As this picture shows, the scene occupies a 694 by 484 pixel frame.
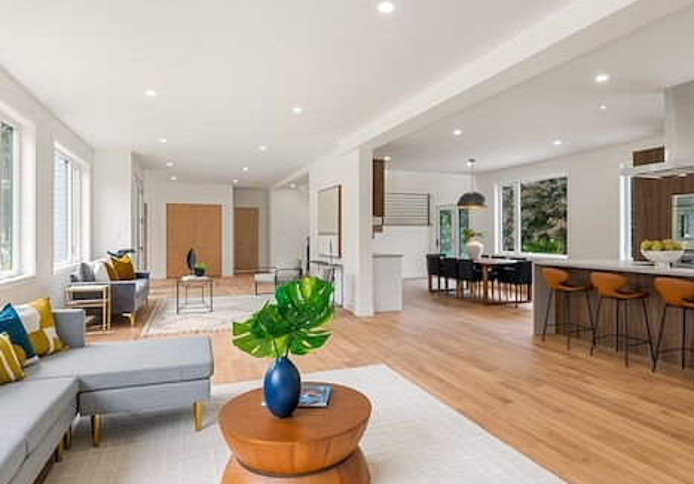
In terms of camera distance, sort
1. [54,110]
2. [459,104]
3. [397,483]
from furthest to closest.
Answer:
[54,110] > [459,104] > [397,483]

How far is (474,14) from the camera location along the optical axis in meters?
3.06

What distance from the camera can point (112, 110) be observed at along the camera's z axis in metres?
5.64

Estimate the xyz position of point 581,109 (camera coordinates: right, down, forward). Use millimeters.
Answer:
(2879, -1633, 5580)

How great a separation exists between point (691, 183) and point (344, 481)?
6292 mm

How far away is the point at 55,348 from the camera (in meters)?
3.16

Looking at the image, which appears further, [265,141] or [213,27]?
[265,141]

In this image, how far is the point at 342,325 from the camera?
6218mm

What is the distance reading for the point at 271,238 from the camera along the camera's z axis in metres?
13.9

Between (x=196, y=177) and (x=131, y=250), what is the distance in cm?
401

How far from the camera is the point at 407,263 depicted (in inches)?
481

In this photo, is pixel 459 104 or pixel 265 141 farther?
pixel 265 141

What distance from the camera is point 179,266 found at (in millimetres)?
12568

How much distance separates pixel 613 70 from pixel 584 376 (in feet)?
9.23

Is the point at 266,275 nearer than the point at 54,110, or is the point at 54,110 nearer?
the point at 54,110

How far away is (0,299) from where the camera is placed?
435cm

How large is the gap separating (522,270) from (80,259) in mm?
7339

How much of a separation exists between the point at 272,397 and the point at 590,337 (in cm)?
439

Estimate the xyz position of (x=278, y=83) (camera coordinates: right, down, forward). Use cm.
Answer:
(-67, -156, 455)

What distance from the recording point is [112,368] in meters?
2.76

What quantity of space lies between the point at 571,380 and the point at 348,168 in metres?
4.65

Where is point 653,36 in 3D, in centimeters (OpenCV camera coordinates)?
(235, -158, 348)

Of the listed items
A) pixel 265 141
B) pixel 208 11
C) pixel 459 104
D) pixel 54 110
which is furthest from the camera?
pixel 265 141
